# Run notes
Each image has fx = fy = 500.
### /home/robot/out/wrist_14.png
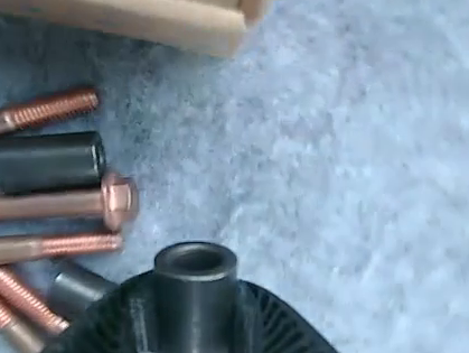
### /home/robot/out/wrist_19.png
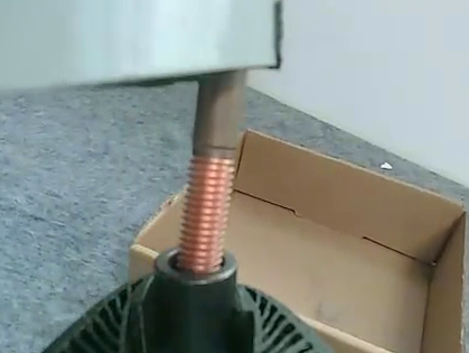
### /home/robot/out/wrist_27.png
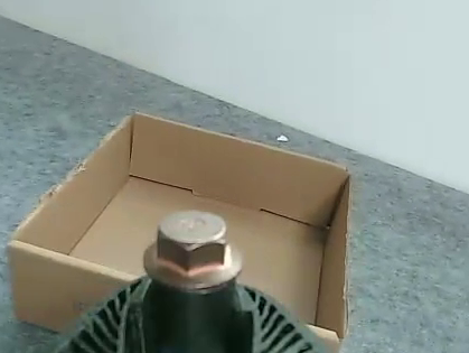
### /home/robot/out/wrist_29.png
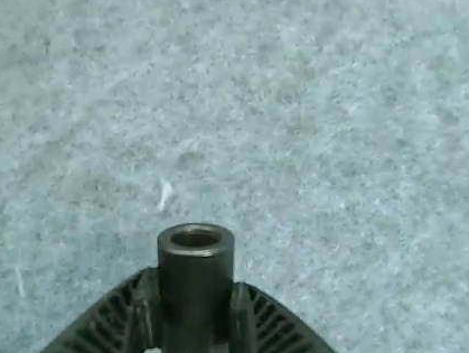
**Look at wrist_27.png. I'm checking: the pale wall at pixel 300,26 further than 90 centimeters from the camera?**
No

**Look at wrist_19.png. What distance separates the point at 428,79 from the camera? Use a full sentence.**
The camera's distance to the point at 428,79 comes out to 44.2 centimeters.

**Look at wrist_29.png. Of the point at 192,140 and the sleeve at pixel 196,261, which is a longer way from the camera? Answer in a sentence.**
As for the point at 192,140 and the sleeve at pixel 196,261, the farther away is the point at 192,140.

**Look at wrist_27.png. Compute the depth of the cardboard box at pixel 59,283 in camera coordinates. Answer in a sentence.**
From where the picture was taken, the cardboard box at pixel 59,283 is about 22.8 centimeters away.

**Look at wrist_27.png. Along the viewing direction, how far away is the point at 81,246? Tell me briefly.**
The scene depth at the point at 81,246 is 30.2 centimeters.

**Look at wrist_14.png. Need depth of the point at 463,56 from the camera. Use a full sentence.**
The camera's distance to the point at 463,56 comes out to 18.3 centimeters.

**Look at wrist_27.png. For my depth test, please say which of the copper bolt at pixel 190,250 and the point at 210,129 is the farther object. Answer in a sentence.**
Seen from the camera, of the copper bolt at pixel 190,250 and the point at 210,129 the further one is the point at 210,129.

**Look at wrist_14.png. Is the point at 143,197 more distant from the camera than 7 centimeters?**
Yes

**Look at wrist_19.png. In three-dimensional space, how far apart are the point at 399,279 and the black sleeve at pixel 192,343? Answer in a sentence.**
The Euclidean distance from the point at 399,279 to the black sleeve at pixel 192,343 measures 25.2 centimeters.

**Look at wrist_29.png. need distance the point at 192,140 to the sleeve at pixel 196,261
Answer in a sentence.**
In the real scene, the point at 192,140 and the sleeve at pixel 196,261 are separated by 8.0 centimeters, point to point.

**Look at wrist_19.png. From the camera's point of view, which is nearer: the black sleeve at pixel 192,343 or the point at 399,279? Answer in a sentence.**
Weighing the black sleeve at pixel 192,343 against the point at 399,279 for camera distance, the nearer is the black sleeve at pixel 192,343.

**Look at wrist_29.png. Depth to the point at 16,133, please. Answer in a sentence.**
The range from the camera to the point at 16,133 is 18.8 centimeters.

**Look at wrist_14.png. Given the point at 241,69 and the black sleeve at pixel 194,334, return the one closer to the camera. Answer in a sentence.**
Looking at the point at 241,69 and the black sleeve at pixel 194,334, the camera sits closer to the black sleeve at pixel 194,334.

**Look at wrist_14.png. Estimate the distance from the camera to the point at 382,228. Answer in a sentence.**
Along the camera's viewing axis, the point at 382,228 is 18.9 centimeters out.

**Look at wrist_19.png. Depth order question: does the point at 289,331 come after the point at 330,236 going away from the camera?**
No

